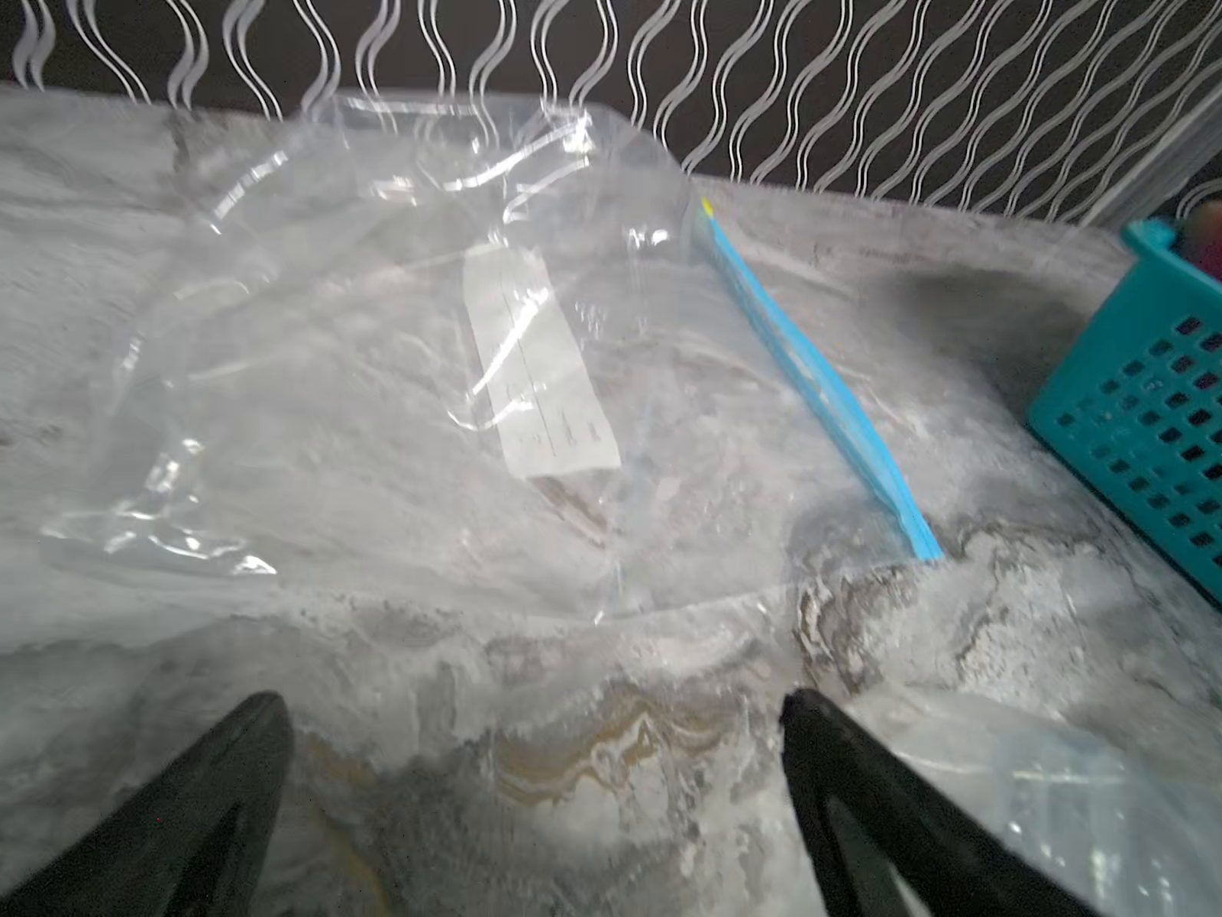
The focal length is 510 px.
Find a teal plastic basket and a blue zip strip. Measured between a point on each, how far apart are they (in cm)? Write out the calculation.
Teal plastic basket: at (1144, 364), depth ≈ 25.7 cm
Blue zip strip: at (813, 374), depth ≈ 28.0 cm
Offset across the image ≈ 15.5 cm
Depth offset = 28.0 - 25.7 = 2.3 cm
Distance = √(offset across the image² + depth offset²) = √(15.5² + 2.3²) = 15.7 cm
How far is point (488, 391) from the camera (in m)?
0.229
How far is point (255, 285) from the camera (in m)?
0.236
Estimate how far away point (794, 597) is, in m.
0.201
